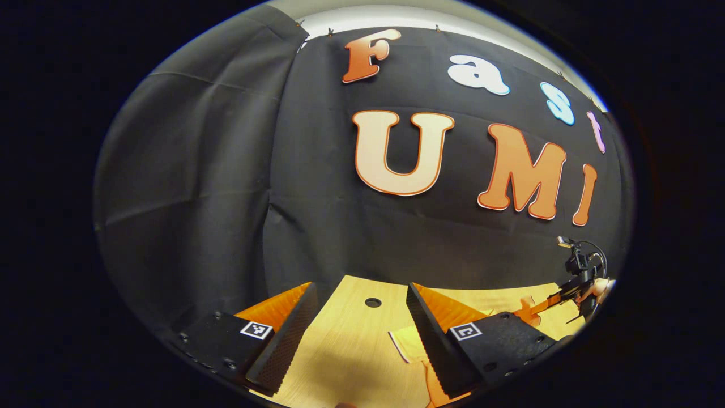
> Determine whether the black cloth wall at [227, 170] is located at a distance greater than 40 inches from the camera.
No
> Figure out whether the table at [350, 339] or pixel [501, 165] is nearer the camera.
table at [350, 339]
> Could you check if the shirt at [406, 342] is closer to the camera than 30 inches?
Yes
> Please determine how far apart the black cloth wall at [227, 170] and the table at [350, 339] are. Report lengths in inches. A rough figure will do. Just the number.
26
